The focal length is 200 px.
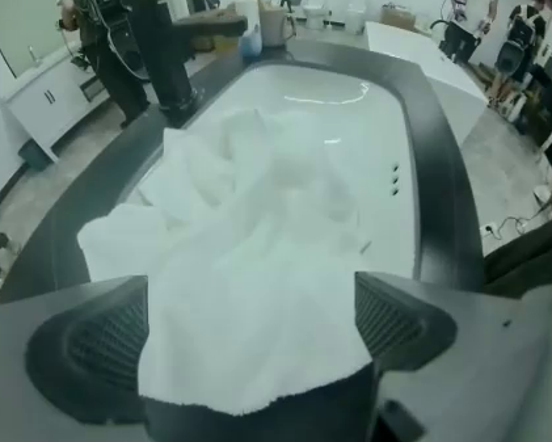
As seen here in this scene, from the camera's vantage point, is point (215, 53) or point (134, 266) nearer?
point (134, 266)

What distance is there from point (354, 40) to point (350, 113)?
3784 mm

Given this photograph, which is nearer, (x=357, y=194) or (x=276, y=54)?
(x=357, y=194)

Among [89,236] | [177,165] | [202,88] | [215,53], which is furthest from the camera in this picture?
[215,53]

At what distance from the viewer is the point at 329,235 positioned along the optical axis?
0.592 feet

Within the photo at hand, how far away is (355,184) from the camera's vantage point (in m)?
0.21

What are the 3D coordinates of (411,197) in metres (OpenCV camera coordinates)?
(0.155, -0.021, 0.206)

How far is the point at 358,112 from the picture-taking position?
27.3cm

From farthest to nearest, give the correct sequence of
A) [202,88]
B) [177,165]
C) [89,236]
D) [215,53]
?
[215,53], [202,88], [177,165], [89,236]

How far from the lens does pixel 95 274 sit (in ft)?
0.49

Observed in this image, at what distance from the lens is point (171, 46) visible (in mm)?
177

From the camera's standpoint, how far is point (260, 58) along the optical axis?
340 mm

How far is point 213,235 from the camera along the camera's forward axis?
0.17m

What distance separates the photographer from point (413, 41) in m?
1.18

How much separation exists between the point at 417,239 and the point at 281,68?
1.244 ft

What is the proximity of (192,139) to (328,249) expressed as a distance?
0.20 meters

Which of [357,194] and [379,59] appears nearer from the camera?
[357,194]

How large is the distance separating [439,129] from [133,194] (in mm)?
450

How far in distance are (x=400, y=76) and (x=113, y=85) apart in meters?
1.77

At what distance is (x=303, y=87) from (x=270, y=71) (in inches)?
3.39

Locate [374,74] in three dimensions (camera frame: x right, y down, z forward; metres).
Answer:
(0.216, -0.295, 0.324)

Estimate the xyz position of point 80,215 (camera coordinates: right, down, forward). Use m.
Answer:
(-0.234, 0.005, 0.178)

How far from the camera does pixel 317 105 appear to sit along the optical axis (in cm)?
27.7
